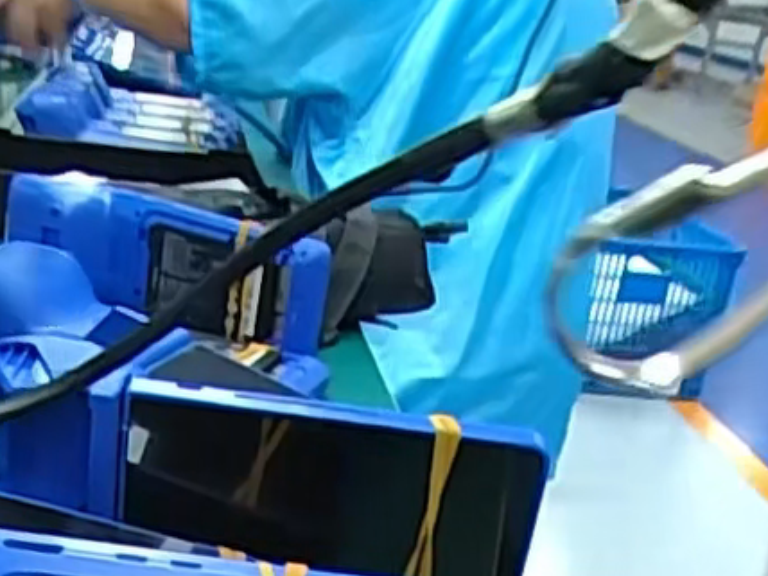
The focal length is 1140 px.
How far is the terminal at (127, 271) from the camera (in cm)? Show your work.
Opposite edges: (7, 214), (325, 300)
Actual size ≈ 20.5 cm
Apparent size = √((325 − 7)² + (300 − 214)²) = 329 px
Depth = focal length × actual size ÷ apparent size = 1140 × 20.5 ÷ 329 = 71.0 cm
